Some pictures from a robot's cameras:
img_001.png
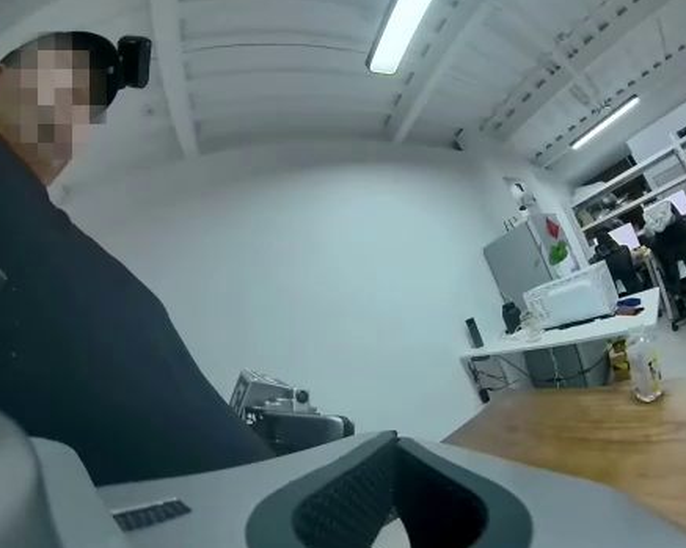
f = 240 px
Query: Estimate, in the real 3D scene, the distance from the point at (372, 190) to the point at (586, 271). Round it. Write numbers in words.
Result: one hundred sixty centimetres
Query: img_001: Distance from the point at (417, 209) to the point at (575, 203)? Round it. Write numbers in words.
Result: three hundred twenty-two centimetres
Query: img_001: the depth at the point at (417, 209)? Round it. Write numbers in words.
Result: one hundred ninety-five centimetres
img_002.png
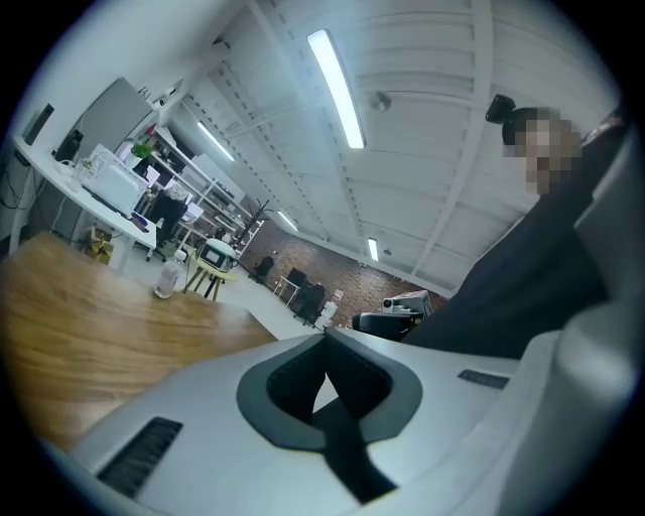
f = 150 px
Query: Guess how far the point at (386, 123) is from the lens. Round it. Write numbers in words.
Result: one hundred thirty-eight centimetres
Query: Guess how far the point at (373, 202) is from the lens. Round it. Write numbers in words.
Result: two hundred eighty-seven centimetres
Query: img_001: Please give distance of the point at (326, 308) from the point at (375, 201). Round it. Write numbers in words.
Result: ninety-five centimetres
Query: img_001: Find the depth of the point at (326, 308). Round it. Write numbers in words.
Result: one hundred fifty centimetres
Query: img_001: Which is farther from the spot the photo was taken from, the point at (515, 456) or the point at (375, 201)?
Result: the point at (375, 201)
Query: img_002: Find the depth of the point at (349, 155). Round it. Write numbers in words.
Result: two hundred fourteen centimetres
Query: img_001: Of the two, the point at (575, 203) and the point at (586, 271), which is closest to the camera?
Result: the point at (586, 271)
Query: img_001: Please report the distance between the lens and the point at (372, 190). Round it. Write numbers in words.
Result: one hundred ninety-three centimetres
